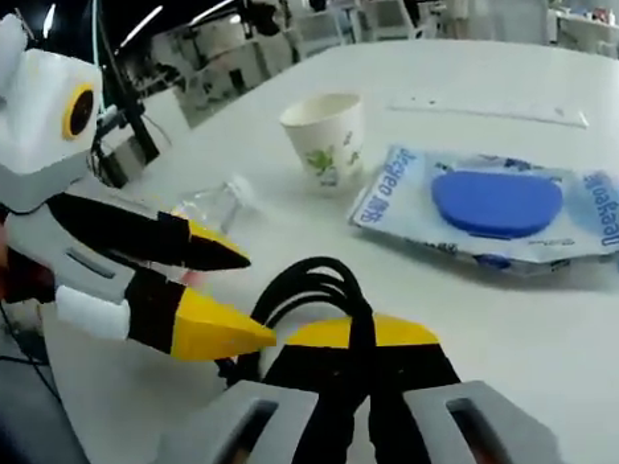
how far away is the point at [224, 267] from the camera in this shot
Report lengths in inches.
about 7.2 in
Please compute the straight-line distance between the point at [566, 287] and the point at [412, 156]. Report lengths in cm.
about 17.5 cm
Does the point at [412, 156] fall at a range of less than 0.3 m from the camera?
yes
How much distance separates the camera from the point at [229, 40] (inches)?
about 162.2 in
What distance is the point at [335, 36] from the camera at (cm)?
about 228.6 cm
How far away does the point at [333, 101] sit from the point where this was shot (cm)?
about 24.0 cm
